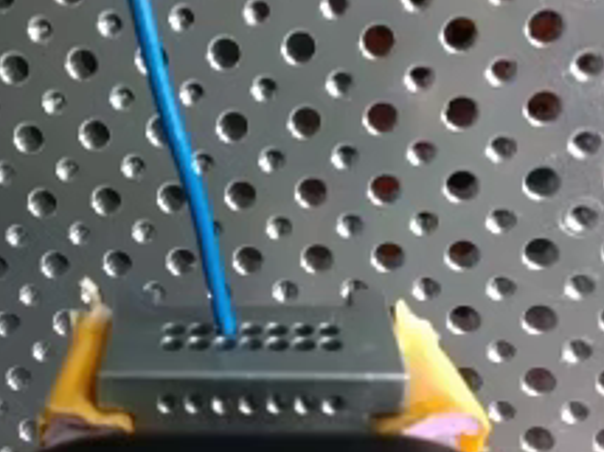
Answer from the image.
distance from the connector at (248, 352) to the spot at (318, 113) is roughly 13 centimetres
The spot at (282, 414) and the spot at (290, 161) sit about 13 centimetres from each other.
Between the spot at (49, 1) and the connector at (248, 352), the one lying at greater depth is the spot at (49, 1).
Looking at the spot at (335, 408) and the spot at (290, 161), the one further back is the spot at (290, 161).
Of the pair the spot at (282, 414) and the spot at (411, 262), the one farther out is the spot at (411, 262).
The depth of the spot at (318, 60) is 22 centimetres.
